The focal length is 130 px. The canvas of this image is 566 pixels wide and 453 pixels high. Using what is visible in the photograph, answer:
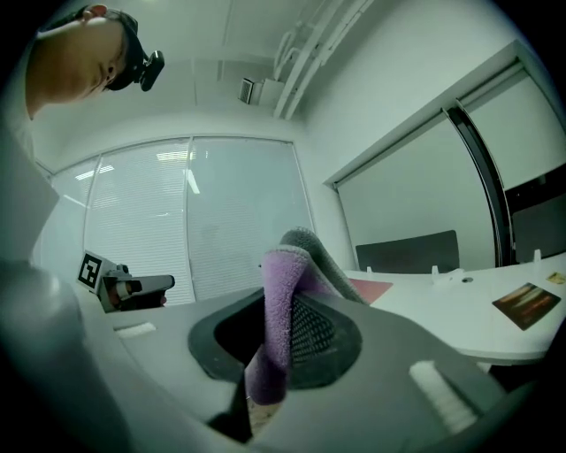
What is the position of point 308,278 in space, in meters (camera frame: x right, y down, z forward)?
(0.021, 0.042, 0.098)

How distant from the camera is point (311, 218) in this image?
1443mm

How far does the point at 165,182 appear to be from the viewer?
102.1cm

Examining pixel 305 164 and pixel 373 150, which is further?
pixel 305 164

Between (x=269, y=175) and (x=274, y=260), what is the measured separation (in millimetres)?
1429

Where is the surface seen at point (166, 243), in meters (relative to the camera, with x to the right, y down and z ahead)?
(-0.976, 0.174, 0.928)

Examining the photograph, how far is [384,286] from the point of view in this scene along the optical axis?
2.321ft

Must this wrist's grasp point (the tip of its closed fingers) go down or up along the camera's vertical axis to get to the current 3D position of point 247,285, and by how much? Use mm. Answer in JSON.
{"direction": "down", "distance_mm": 484}

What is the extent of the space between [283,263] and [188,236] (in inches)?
47.66

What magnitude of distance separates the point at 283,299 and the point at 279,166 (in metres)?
1.56

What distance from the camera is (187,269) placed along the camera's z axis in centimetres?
93.9

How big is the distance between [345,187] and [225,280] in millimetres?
1603

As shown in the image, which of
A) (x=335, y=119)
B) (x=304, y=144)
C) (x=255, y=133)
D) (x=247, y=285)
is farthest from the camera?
(x=304, y=144)

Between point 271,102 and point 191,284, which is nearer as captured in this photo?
point 191,284

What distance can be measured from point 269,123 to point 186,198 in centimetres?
144.4

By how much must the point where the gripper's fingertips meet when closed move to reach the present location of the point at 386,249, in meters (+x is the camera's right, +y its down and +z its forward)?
(0.839, 0.150, 0.778)

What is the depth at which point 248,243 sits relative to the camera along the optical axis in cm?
117.1

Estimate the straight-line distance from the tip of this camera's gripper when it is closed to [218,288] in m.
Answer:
1.14

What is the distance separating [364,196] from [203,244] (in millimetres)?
1614

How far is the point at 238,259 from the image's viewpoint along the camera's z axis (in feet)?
3.63

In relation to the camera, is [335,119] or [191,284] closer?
[191,284]

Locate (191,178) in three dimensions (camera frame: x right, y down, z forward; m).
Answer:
(-0.871, -0.438, 1.119)

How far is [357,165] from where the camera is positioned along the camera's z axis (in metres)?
1.24

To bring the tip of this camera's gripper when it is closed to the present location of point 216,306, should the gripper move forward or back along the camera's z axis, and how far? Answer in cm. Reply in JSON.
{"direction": "back", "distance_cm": 4.2}

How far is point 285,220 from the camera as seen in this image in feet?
4.40

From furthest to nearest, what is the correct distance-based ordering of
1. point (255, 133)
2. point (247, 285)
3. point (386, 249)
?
point (255, 133)
point (247, 285)
point (386, 249)

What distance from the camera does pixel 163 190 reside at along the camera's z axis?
39.34 inches
